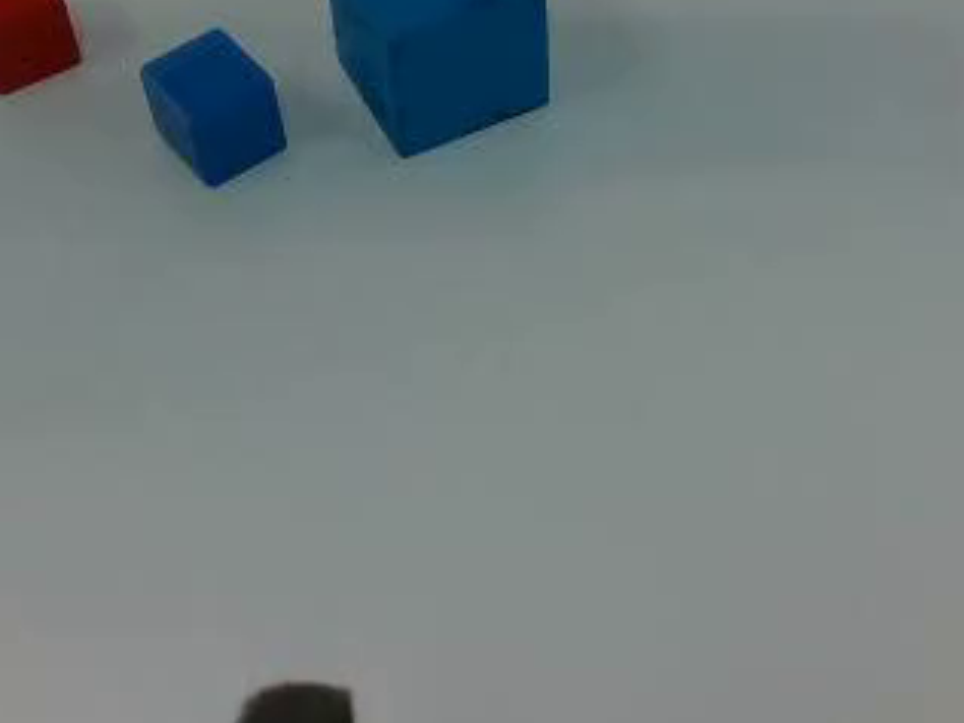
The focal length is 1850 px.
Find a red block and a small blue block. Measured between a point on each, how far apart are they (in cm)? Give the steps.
Red block: at (10, 19), depth ≈ 55.8 cm
Small blue block: at (208, 102), depth ≈ 52.7 cm
Offset across the image ≈ 6.9 cm
Depth offset = 55.8 − 52.7 = 3.1 cm
Total distance = √(offset across the image² + depth offset²) = √(6.9² + 3.1²) = 7.6 cm
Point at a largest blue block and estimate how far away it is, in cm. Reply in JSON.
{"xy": [437, 19], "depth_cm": 51.3}
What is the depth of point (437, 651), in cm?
43.8
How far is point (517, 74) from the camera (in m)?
0.542
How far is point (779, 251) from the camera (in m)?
0.513
